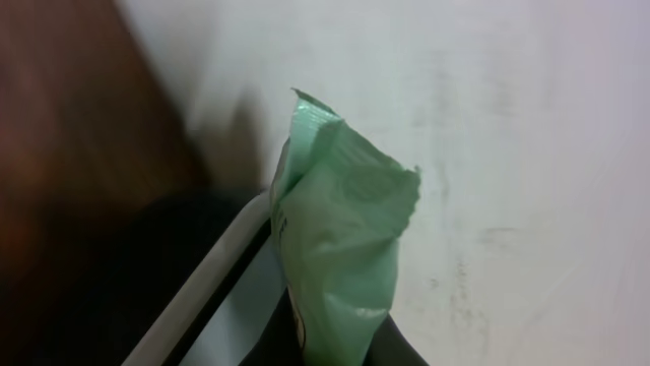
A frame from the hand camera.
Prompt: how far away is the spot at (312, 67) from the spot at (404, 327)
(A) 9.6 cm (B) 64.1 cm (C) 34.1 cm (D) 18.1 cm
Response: D

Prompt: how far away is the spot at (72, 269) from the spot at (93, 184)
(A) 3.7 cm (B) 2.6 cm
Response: A

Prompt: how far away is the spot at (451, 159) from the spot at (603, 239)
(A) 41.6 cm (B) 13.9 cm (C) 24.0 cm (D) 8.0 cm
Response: D

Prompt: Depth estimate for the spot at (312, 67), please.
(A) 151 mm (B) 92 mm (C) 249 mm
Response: A

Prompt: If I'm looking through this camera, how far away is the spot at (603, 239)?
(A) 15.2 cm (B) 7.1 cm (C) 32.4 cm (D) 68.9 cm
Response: A

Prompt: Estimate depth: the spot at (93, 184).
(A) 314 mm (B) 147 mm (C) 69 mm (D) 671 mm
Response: B

